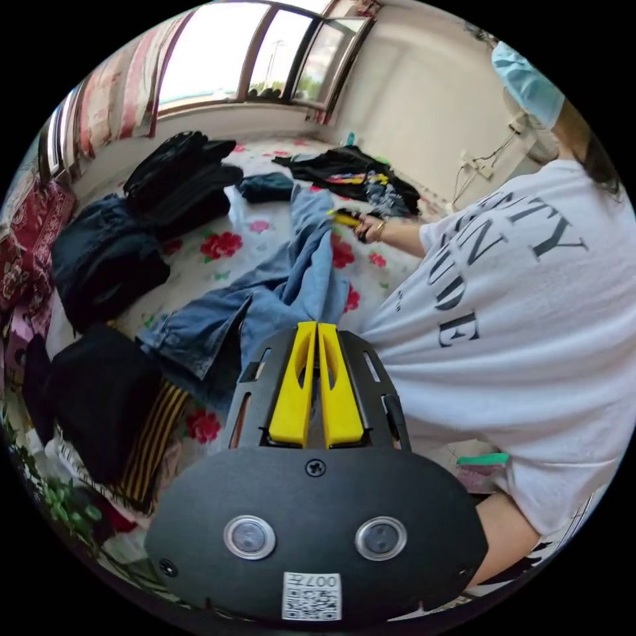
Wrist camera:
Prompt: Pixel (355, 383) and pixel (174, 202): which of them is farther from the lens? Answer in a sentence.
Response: Pixel (174, 202) sits farther back.

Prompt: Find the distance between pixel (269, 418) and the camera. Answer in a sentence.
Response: It's about 6.5 cm away.

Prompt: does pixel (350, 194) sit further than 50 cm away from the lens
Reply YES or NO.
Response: YES.

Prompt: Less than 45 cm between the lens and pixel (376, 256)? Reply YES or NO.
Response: NO.

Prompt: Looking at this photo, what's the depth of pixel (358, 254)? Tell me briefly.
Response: Estimated at 68.5 cm.

